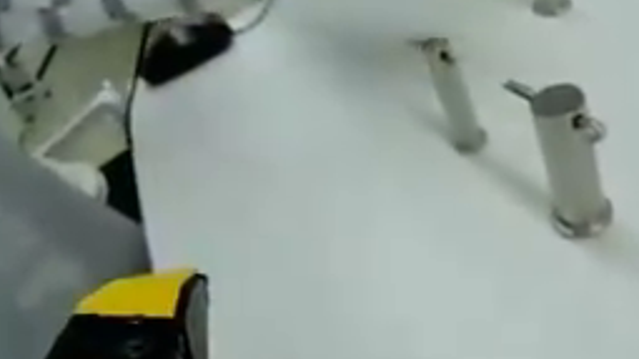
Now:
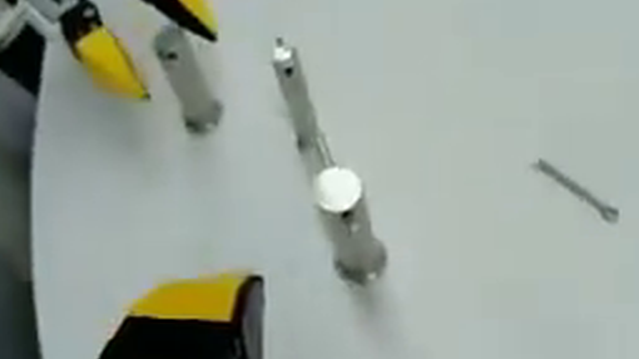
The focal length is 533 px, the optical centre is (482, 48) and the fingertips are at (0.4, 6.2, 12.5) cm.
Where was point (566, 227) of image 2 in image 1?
out of view
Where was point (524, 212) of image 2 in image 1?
out of view
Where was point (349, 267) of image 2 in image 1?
[571, 221]
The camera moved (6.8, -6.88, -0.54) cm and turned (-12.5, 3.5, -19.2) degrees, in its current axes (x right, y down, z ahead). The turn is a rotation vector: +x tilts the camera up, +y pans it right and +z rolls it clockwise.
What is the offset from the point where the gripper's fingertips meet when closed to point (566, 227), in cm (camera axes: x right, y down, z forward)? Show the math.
Same point in image 1: out of view, so can't triangulate
Estimated depth ≈ 25.1 cm
Right of the camera ≈ 4.2 cm
Down from the camera ≈ 8.8 cm
Offset = (right, down, depth) - fingertips = (4.2, 8.8, 25.1) - (0.4, 6.2, 12.5) = (3.8, 2.6, 12.6) cm
Is that point where the fingertips would close? no
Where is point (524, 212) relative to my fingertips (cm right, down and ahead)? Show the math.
Same point in image 1: out of view, so can't triangulate
Estimated depth ≈ 25.7 cm
Right of the camera ≈ 2.1 cm
Down from the camera ≈ 8.2 cm
Offset = (right, down, depth) - fingertips = (2.1, 8.2, 25.7) - (0.4, 6.2, 12.5) = (1.7, 2.0, 13.2) cm
Is that point where the fingertips would close? no
